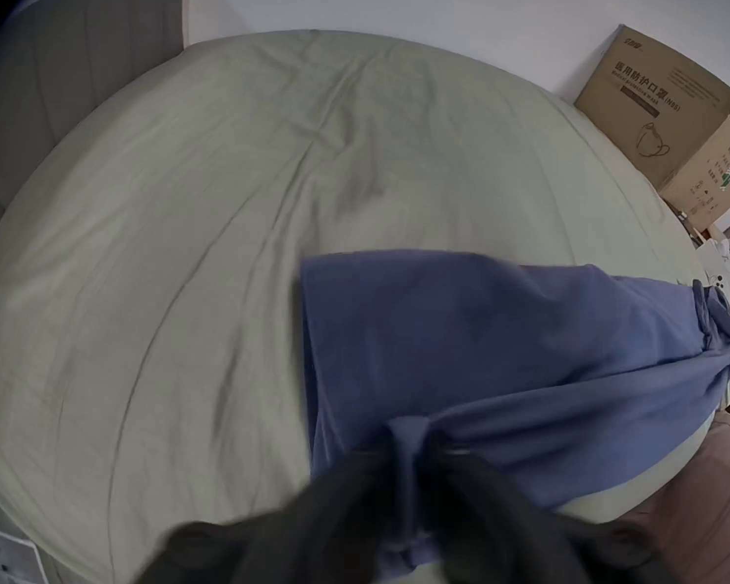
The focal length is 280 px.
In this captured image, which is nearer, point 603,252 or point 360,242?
point 360,242

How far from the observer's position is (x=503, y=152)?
0.276 metres

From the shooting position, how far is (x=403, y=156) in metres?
0.230

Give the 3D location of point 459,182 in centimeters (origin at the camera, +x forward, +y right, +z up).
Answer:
(22.1, 7.9, 9.6)

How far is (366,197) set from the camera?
19.2cm

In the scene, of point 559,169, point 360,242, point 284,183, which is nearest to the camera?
point 360,242

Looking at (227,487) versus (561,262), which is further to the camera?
(561,262)

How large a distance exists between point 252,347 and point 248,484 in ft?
0.206

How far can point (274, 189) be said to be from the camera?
0.613ft

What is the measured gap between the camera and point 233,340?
5.01 inches

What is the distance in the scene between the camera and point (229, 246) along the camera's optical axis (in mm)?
157

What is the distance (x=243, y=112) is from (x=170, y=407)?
0.951 feet

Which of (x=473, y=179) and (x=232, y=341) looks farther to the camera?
(x=473, y=179)

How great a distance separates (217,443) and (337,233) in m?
0.132

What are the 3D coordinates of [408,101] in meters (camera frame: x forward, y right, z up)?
(0.311, 0.047, 0.250)

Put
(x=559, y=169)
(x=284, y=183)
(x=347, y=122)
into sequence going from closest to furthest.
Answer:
(x=284, y=183), (x=347, y=122), (x=559, y=169)

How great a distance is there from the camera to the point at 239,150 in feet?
0.692

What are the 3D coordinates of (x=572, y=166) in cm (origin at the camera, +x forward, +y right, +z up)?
(31.8, 30.3, 20.3)

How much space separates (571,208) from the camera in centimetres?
24.4

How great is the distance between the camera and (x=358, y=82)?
33.1 centimetres

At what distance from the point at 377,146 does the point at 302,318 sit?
0.175 m

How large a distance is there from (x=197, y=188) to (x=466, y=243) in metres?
0.203

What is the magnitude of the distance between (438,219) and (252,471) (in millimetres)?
187
